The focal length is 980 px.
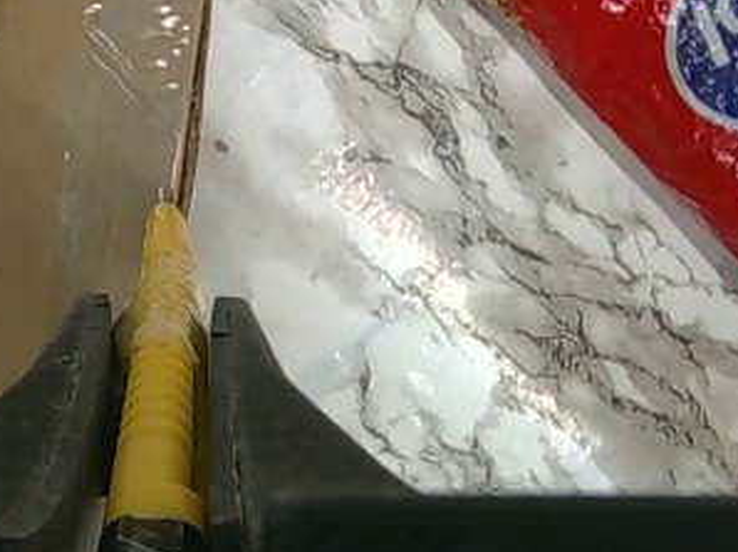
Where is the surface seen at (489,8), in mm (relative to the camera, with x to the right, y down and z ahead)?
(33, -74, 272)

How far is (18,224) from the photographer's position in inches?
7.74

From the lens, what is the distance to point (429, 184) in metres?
0.279

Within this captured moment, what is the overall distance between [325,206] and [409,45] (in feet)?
0.164

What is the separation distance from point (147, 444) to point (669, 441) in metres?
0.242

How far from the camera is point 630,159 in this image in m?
0.292

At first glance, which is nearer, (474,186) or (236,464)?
(236,464)

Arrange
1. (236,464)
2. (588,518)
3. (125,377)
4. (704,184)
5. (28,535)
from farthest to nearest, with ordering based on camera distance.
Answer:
(704,184), (125,377), (236,464), (28,535), (588,518)

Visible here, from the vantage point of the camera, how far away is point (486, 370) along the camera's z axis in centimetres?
29.5

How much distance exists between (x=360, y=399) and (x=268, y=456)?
201 mm

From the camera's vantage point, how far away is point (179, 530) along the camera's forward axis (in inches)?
3.46

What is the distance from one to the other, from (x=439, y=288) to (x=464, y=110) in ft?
0.167

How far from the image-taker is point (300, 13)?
0.854 feet

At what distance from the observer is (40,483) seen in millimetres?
80

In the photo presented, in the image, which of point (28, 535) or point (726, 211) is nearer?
point (28, 535)

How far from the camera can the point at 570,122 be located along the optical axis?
0.285m

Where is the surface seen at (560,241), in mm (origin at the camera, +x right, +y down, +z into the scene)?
(54, -10, 292)

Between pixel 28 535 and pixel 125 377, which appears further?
pixel 125 377

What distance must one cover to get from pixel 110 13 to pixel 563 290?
0.518ft

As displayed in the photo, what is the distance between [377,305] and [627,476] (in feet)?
0.310

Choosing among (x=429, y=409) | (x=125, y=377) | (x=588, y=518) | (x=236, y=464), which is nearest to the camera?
(x=588, y=518)

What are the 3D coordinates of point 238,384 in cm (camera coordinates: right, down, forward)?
(-1.4, 1.2, 10.7)

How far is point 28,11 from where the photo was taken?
0.193 m
